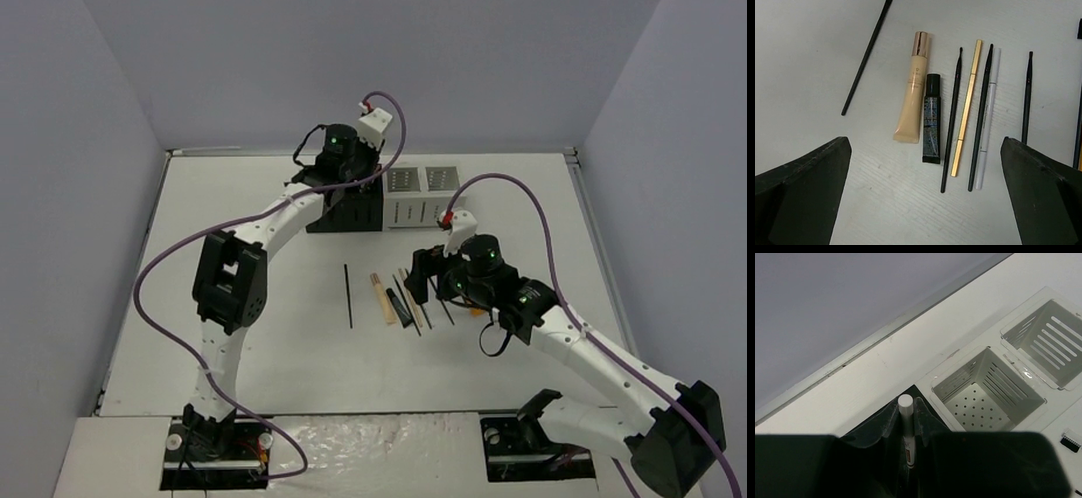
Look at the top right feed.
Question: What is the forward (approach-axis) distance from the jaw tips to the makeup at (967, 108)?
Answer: 11.3 centimeters

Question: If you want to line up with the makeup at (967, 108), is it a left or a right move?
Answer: right

